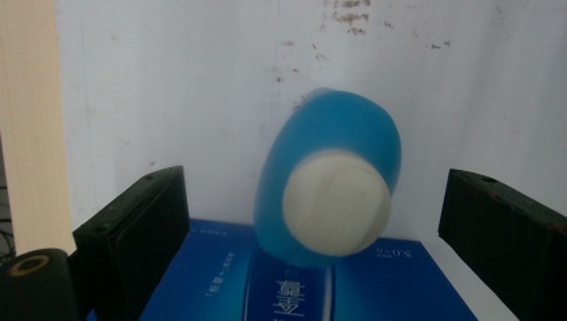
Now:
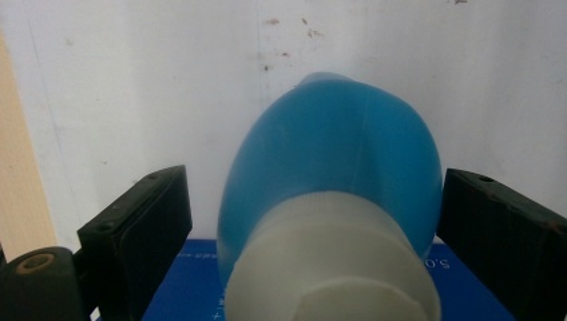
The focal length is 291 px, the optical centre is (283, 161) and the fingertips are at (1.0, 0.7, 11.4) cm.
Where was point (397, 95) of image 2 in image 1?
[383, 108]
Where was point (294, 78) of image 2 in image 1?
[302, 90]
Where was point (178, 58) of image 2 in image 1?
[204, 62]
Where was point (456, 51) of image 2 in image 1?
[430, 84]
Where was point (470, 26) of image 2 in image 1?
[441, 66]
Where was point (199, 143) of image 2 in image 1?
[213, 136]
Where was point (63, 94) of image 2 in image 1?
[100, 80]
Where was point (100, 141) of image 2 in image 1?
[126, 124]
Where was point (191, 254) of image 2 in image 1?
[196, 230]
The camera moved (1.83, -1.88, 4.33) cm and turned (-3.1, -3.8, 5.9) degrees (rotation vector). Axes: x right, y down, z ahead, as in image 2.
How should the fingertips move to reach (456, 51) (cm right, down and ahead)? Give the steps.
In image 1: (430, 84)
Lens distortion: small
Corrected for the turn = (430, 84) rotated by (3.1, 3.8, -5.9) degrees = (448, 47)
Disparity in x = 448 - 456 = -8 px, too small to triangulate
Depth ≈ 21.3 cm
Right of the camera = (x - centre x) * depth / focal length = (456 - 283) * 21.3 / 291 = 12.7 cm
Down from the camera = (y - centre y) * depth / focal length = (51 - 161) * 21.3 / 291 = -8.1 cm
Offset = (right, down, depth) - fingertips = (12.7, -8.1, 21.3) - (1.0, 0.7, 11.4) = (11.7, -8.8, 9.9) cm
If I closed now, would that point be between the fingertips? no
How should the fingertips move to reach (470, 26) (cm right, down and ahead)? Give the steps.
In image 1: (441, 66)
Lens distortion: small, but the point shifts too little to triangulate reliably
Depth ≈ 20.8 cm
Right of the camera ≈ 13.5 cm
Down from the camera ≈ -9.8 cm
Offset = (right, down, depth) - fingertips = (13.5, -9.8, 20.8) - (1.0, 0.7, 11.4) = (12.5, -10.5, 9.4) cm
If I closed now, would that point be between the fingertips? no
